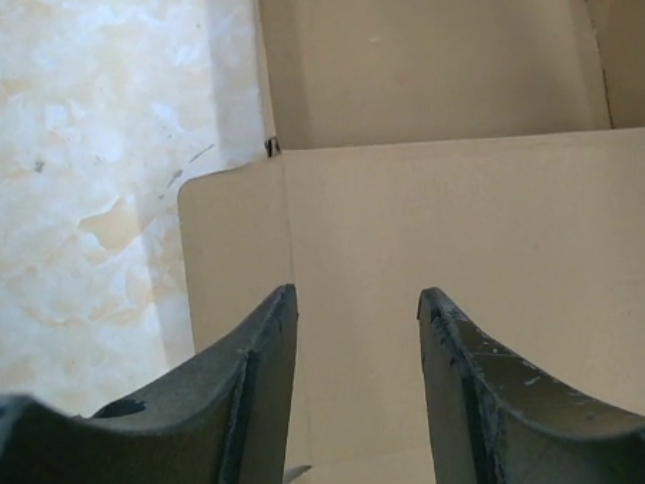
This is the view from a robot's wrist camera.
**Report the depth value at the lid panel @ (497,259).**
Approximately 32.9 centimetres

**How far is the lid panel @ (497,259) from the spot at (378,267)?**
Approximately 7.3 centimetres

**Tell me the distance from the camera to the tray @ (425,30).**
Approximately 39.3 centimetres

